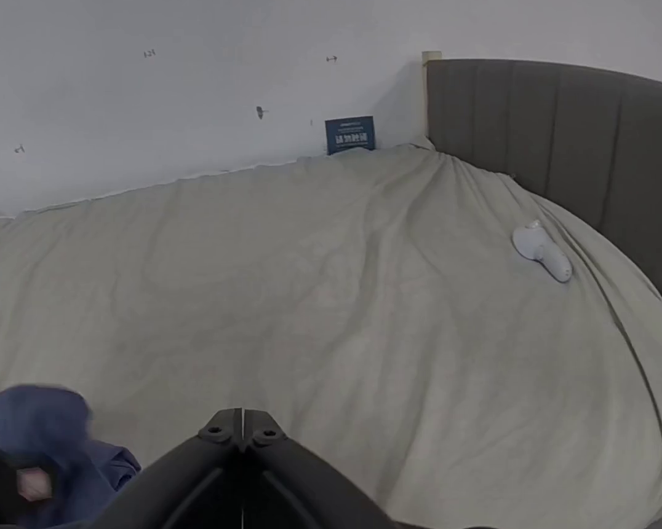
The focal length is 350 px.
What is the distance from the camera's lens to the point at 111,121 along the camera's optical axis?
39.30 inches

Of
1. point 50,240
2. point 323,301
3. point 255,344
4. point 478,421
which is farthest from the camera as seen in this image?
point 50,240

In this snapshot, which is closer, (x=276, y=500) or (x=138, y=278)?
(x=276, y=500)

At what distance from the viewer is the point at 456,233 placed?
596mm

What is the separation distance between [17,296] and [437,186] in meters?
0.916

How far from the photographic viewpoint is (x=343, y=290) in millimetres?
483

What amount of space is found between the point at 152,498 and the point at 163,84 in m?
1.255

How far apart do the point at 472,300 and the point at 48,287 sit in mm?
717

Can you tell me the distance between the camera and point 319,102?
1143 millimetres

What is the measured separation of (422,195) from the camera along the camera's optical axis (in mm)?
730

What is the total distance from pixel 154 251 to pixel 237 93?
72.4 centimetres

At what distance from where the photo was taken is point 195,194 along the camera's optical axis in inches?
35.70

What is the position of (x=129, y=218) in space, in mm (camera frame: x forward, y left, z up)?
(786, 510, 122)

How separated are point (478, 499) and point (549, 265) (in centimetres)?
37.5

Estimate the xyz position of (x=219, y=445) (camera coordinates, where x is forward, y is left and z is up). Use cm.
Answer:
(8.4, 2.8, -5.0)

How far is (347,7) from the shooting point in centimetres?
99.5

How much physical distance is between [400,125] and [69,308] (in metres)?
1.197

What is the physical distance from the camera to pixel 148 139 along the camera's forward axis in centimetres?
106.6

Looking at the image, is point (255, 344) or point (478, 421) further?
point (255, 344)

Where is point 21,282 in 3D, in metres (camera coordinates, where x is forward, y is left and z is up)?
(0.515, 0.621, -0.040)

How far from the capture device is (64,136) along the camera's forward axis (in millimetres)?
970

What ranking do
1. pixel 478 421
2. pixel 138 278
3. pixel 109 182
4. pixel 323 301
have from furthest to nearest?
pixel 109 182
pixel 138 278
pixel 323 301
pixel 478 421
